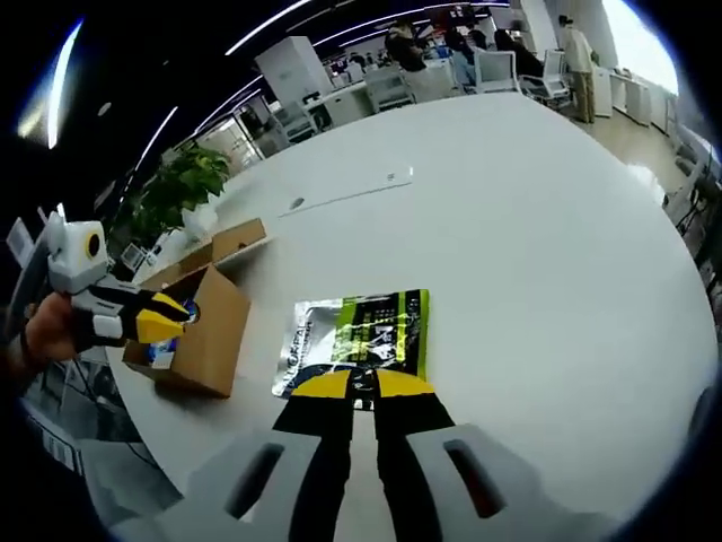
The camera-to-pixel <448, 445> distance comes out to 5.0cm.
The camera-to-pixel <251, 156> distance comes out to 445.8cm.
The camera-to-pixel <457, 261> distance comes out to 24.1cm.
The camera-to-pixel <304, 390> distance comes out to 8.6cm.
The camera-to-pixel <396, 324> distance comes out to 21.9cm.
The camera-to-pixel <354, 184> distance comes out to 44.0cm.
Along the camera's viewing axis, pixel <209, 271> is 26.5cm out.
